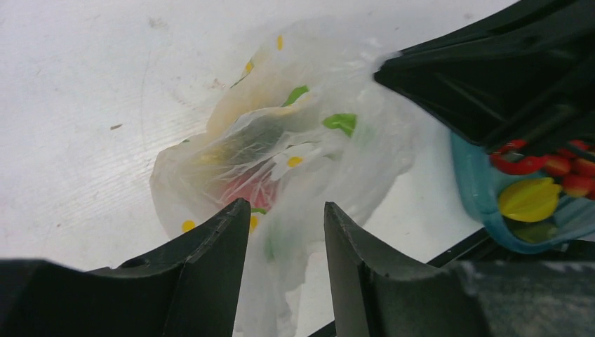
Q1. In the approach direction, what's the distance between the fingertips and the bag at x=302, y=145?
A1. Still 6.4 centimeters.

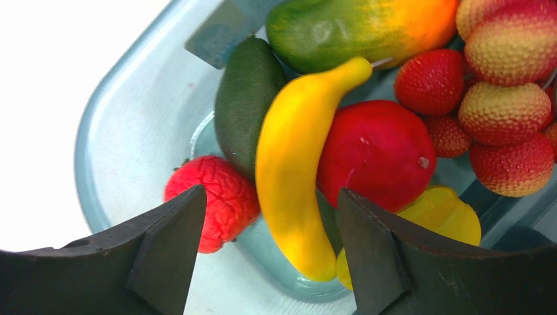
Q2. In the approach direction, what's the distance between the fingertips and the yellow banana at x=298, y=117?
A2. Still 2.7 centimeters.

